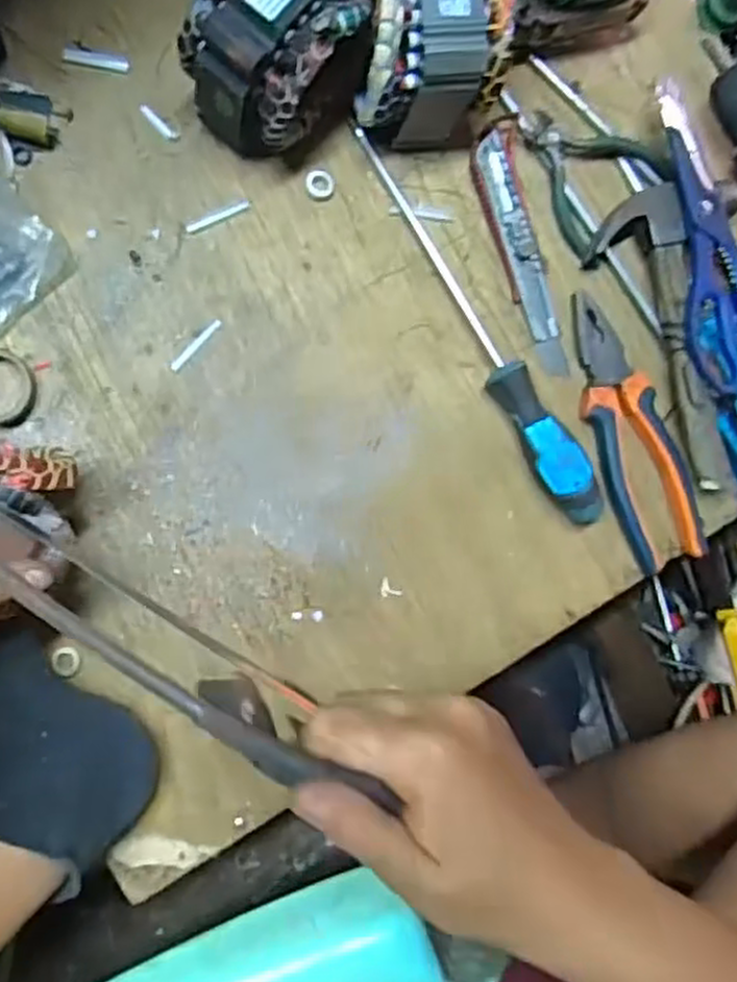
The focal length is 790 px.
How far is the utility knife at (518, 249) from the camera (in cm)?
53.4
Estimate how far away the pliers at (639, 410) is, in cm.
52.8
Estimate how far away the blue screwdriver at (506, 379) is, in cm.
51.3
